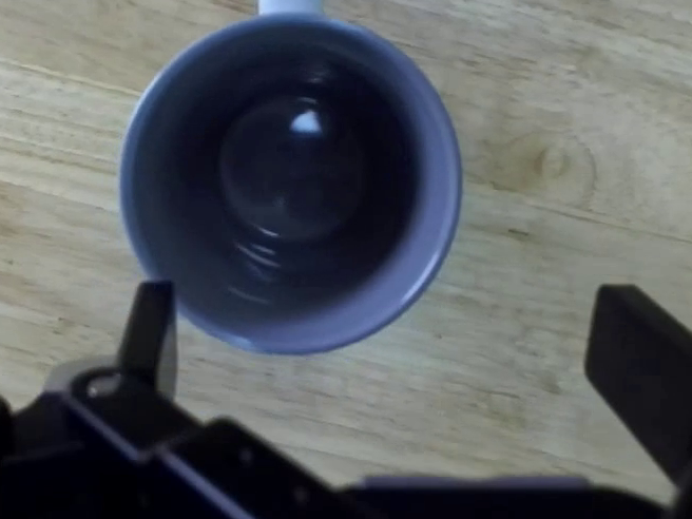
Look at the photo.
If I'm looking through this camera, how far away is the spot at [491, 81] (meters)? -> 0.314 meters
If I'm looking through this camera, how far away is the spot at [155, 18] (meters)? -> 0.302 meters
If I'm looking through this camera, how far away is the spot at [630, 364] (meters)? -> 0.153 meters
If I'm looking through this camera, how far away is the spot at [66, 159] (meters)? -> 0.310 meters
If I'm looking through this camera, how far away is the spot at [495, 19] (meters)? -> 0.310 meters
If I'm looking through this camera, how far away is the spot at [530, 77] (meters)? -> 0.315 meters
